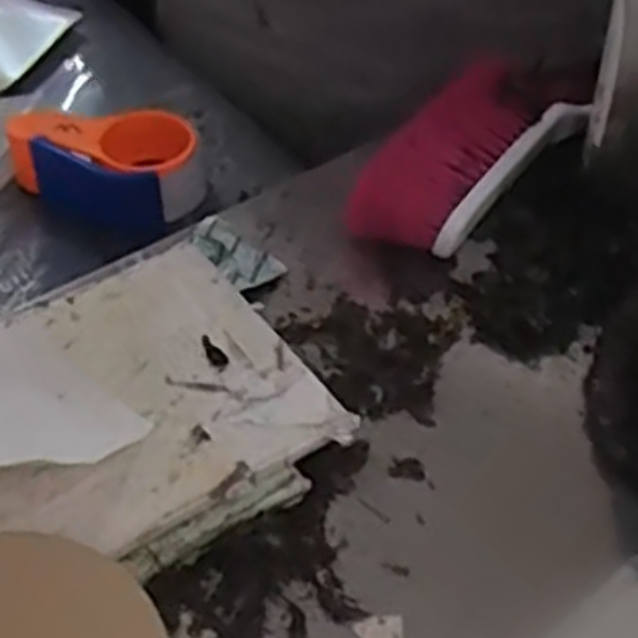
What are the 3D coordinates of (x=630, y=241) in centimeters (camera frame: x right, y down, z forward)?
(19.7, -4.9, 65.2)

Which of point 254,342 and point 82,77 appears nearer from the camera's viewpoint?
point 254,342

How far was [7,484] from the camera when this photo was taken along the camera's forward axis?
1.670 feet

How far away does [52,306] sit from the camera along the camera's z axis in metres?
0.602

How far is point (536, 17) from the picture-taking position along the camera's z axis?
779mm

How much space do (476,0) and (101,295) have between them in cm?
39.0

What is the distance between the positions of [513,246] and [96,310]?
0.881ft

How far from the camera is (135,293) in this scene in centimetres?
62.1

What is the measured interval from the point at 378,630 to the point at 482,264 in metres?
0.276

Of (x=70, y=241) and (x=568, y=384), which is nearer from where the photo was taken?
(x=568, y=384)

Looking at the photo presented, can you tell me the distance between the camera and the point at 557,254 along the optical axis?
644 mm

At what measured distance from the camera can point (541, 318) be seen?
0.616m

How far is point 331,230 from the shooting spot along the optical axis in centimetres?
69.4

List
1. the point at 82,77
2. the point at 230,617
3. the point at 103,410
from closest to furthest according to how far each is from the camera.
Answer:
the point at 230,617
the point at 103,410
the point at 82,77

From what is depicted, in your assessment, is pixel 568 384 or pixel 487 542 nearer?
pixel 487 542

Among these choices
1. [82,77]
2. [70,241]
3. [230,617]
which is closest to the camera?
[230,617]

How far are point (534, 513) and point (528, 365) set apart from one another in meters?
0.102

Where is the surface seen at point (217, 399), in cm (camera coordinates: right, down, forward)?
(-5.5, 4.3, 55.8)

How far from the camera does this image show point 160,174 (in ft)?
2.638

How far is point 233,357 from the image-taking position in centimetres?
58.1

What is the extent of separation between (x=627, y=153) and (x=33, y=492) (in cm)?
40.7

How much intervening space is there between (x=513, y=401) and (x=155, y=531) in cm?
21.5

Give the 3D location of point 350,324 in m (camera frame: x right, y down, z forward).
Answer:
(0.019, 0.003, 0.631)
